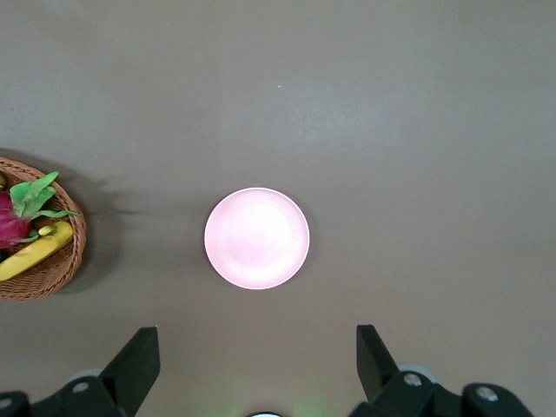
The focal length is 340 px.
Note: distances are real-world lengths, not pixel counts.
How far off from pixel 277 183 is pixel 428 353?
1.576ft

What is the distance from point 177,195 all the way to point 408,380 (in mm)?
587

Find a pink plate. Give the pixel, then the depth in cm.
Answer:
[256,239], 64.6 cm

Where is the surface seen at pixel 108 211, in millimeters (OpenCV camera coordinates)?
(-326, 3, 635)

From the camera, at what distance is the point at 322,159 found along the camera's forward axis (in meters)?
0.635

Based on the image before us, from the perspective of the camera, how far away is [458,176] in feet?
2.129

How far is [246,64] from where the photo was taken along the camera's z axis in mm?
603

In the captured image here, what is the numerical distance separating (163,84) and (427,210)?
1.810ft

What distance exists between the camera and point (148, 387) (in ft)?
0.444

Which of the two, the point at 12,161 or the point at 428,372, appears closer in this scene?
the point at 12,161

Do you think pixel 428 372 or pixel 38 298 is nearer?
pixel 38 298

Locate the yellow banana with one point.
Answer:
(30, 256)

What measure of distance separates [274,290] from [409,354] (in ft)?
1.046

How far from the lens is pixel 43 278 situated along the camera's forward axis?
0.613 m

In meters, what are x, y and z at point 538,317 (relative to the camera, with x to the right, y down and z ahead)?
(0.544, 0.227, 0.702)

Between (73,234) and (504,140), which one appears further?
(504,140)

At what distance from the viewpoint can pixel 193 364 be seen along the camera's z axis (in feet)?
2.265

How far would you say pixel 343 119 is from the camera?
0.625 metres

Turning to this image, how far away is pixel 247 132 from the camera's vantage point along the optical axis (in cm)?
62.2
